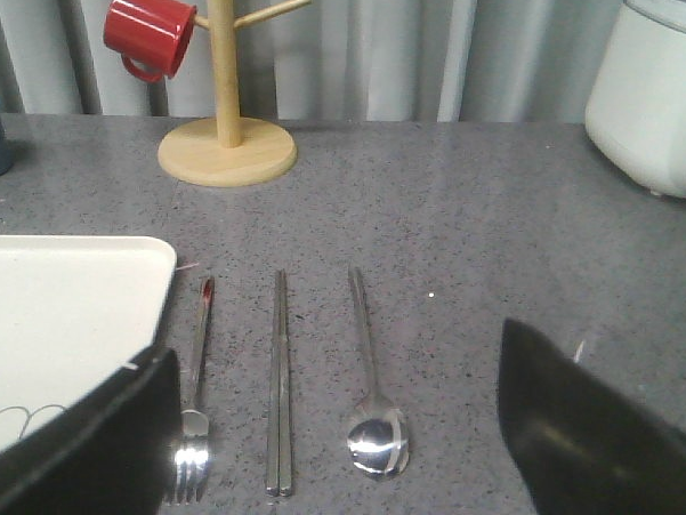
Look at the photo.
Input: Which way should I jog the tool to line it up with the tray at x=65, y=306, left or right?
Output: left
Input: I need the approach-axis distance from the fingertips to the silver fork.
Output: 156 mm
Input: Given the gripper's current pointing direction, how far ahead of the fingertips is the tray?
Output: 267 mm
